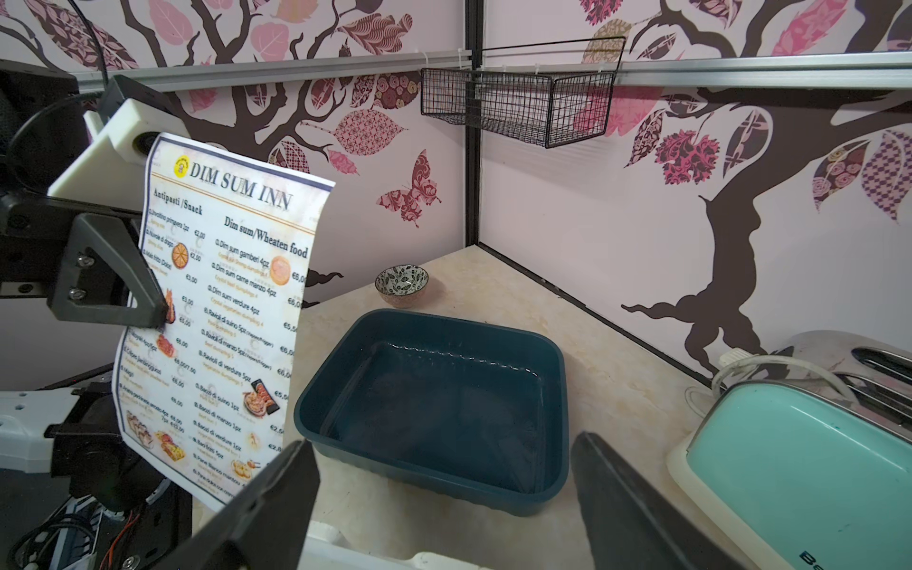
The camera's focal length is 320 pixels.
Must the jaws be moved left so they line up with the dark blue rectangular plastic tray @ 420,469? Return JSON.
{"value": true}
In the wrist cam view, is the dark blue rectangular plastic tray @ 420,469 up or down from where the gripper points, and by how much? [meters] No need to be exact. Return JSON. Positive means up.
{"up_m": -0.26}
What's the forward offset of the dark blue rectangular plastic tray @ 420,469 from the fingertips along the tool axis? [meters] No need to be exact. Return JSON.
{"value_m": 0.17}
